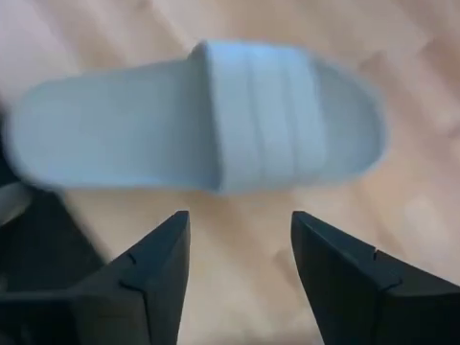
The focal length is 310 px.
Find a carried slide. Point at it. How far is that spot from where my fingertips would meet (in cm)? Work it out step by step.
Where the fingertips would meet: pixel (250, 226), depth ≈ 10.9 cm
Carried slide: pixel (241, 119), depth ≈ 17.9 cm
Forward = object depth - fingertip depth = 17.9 - 10.9 = 7.0 cm
Right of the fingertips ≈ 0.2 cm
Down from the fingertips ≈ -4.9 cm
Straight-line distance = √(forward² + right² + down²) = √(7.0² + 0.2² + (-4.9)²) = 8.5 cm
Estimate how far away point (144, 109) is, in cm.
21.1
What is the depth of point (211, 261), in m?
0.23
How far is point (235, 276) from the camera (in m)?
0.23
